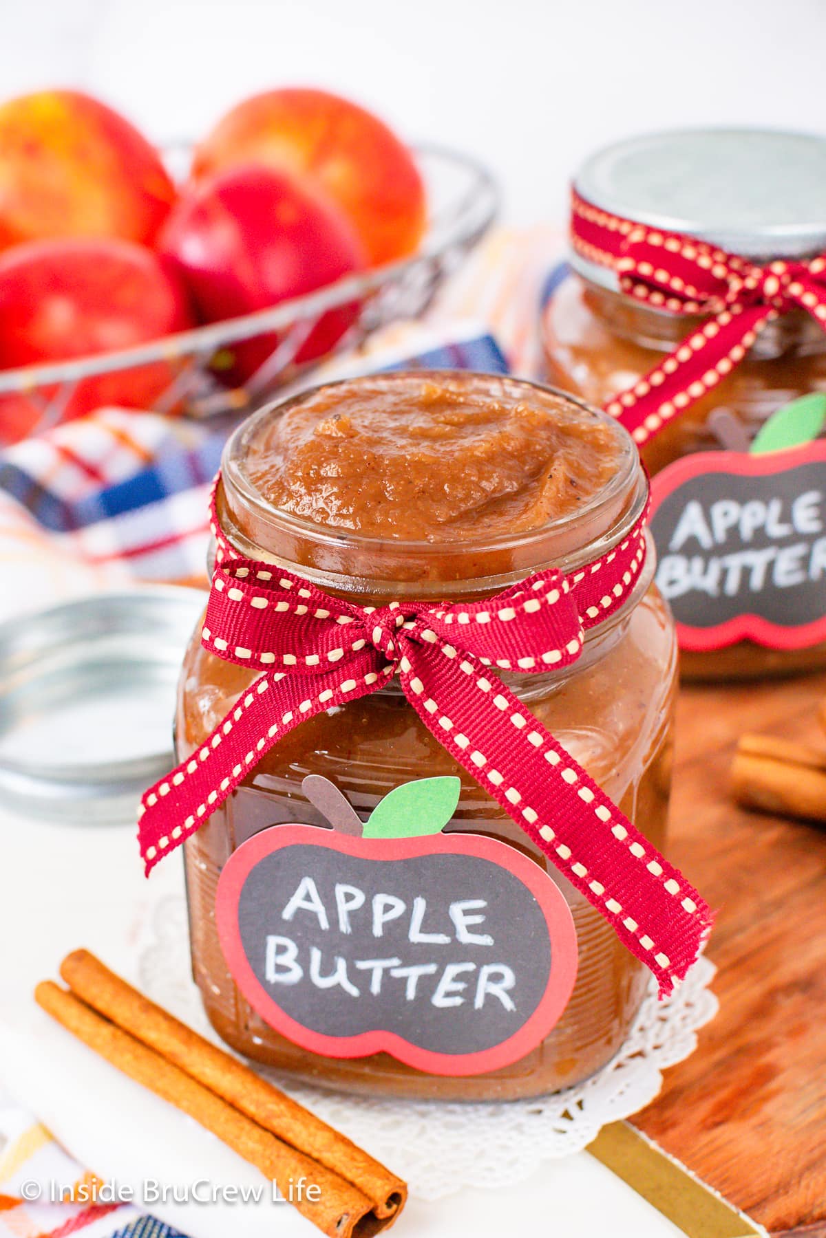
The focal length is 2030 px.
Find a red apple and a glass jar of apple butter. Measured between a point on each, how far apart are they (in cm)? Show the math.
Red apple: at (328, 162), depth ≈ 63.4 cm
Glass jar of apple butter: at (440, 540), depth ≈ 31.8 cm
Difference across the image ≈ 13.4 cm
Depth difference = 63.4 - 31.8 = 31.6 cm
Distance = sqrt(difference across the image^2 + depth difference^2) = sqrt(13.4^2 + 31.6^2) = 34.3 cm
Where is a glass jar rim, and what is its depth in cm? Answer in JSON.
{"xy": [437, 549], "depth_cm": 31.5}
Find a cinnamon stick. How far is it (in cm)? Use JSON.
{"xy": [232, 1081], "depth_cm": 35.2}
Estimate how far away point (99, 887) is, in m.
0.410
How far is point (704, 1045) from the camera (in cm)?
37.0
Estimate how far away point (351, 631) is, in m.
0.317
